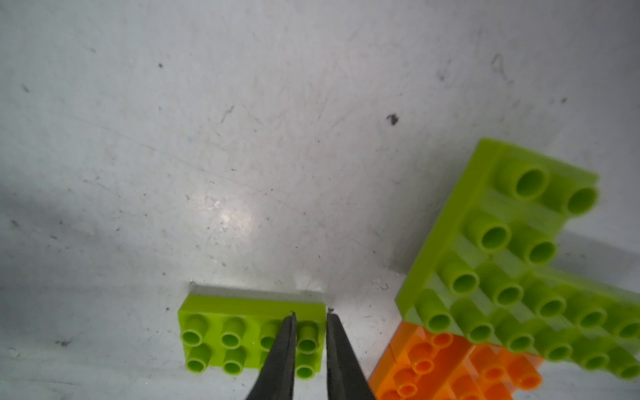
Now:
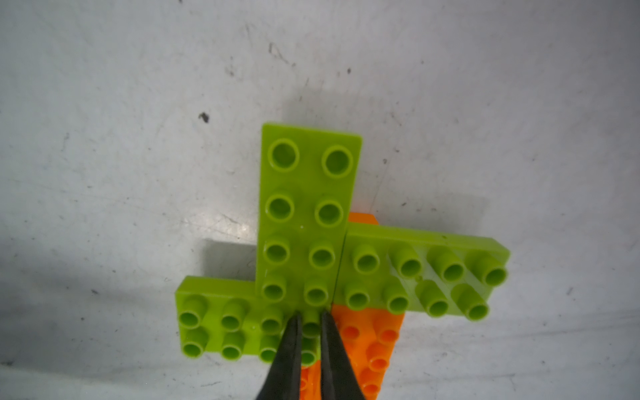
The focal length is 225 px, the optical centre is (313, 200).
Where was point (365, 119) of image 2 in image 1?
[556, 154]
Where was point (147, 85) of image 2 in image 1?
[344, 71]
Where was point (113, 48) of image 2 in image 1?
[323, 20]
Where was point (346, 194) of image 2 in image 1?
[556, 237]
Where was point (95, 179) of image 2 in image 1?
[245, 163]
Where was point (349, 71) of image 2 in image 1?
[564, 101]
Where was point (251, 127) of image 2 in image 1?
[437, 139]
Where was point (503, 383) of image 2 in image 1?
out of view
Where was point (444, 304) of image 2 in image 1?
[602, 360]
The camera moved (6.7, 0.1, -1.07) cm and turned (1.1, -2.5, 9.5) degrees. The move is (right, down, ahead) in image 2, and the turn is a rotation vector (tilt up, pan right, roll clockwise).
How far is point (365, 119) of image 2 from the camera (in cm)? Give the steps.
In image 1: (556, 154)
Lens distortion: small
Without the rotation = (556, 154) rotated by (-1.1, 2.5, -9.5) degrees = (566, 114)
Parallax in x = 566 − 365 = 201 px
Pixels from centre = 566 − 313 = 253 px
Depth = (focal length × move right − pixels from centre × move ahead) ÷ parallax = (225 × 6.7 − 253 × (-1.07)) ÷ 201 = (1507.5 − (-270.71)) ÷ 201 = 1778.21 ÷ 201 = 8.8 cm
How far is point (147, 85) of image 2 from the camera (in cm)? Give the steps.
In image 1: (344, 71)
Lens distortion: small, but non-square pixels can throw off triangulation
Estimated depth ≈ 8.2 cm
